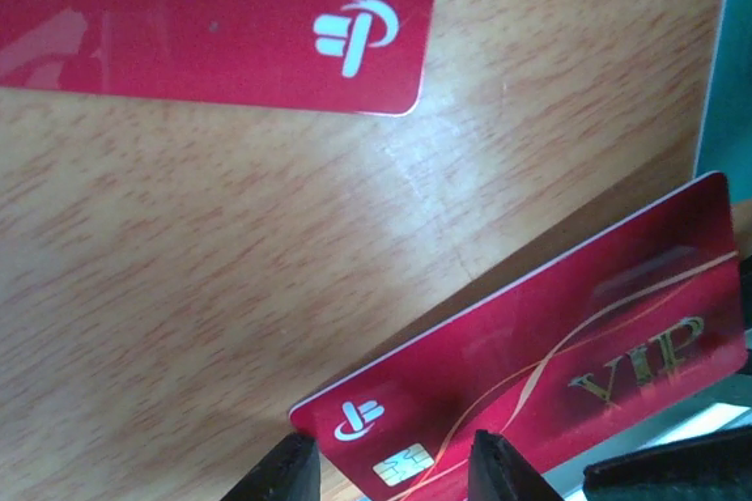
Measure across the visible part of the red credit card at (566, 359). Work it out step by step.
Physical size ≈ 8.7 cm
Endpoints: (352, 480), (737, 263)
Size in the image = √((737 − 352)² + (480 − 263)²) = 442 px
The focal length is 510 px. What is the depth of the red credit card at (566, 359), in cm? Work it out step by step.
Depth = focal length × physical size ÷ size in the image = 510 × 8.7 ÷ 442 = 10.0 cm
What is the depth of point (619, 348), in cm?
10.1
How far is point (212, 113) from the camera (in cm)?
6.4
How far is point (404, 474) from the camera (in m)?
0.105
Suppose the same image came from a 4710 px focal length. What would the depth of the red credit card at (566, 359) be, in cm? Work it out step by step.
Depth = focal length × physical size ÷ size in the image = 4710 × 8.7 ÷ 442 = 92.7 cm
